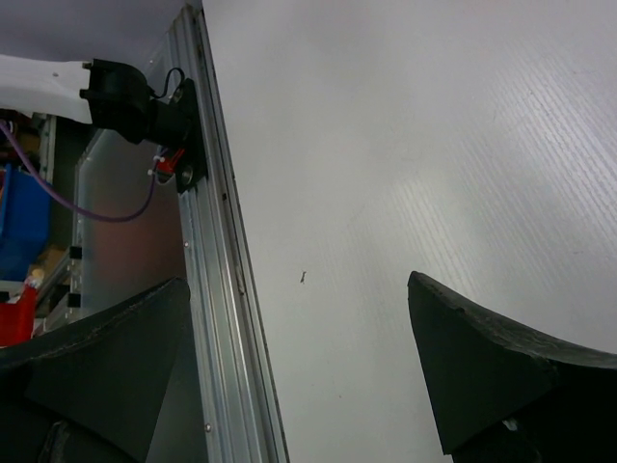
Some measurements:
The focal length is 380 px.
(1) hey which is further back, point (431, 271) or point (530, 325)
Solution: Point (431, 271).
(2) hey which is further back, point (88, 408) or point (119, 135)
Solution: Point (119, 135).
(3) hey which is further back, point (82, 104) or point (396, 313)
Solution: Point (82, 104).
